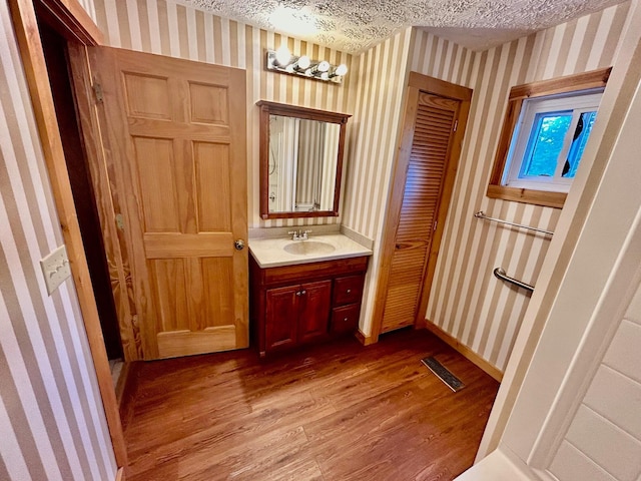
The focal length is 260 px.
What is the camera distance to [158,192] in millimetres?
1631

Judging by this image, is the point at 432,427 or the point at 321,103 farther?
the point at 321,103

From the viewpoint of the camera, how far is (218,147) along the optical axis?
1.67m

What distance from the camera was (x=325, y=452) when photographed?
1.39m

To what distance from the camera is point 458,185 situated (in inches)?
83.9

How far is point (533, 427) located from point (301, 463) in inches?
43.5

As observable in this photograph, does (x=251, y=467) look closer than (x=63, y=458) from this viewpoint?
No

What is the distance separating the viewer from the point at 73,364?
89 cm

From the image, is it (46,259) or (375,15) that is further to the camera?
(375,15)

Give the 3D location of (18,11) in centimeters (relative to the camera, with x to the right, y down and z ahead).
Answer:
(-81, -61, 68)

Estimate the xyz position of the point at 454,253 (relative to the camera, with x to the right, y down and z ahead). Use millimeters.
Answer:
(1164, 109, 2221)

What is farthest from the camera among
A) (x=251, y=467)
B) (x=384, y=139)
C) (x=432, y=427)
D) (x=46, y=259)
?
(x=384, y=139)

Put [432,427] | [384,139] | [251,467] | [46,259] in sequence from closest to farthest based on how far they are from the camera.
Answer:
[46,259] < [251,467] < [432,427] < [384,139]

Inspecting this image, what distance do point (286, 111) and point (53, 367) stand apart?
6.21 ft

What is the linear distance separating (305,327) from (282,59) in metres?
2.01

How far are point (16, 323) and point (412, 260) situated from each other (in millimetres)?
2237

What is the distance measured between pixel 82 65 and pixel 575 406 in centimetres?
242

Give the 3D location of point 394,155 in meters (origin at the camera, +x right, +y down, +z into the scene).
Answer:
(0.53, -0.60, 1.82)

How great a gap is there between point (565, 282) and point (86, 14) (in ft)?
7.21

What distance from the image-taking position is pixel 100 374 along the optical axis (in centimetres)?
107

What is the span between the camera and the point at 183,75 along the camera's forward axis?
1495mm

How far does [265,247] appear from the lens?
6.64 ft

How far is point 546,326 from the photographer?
0.73m
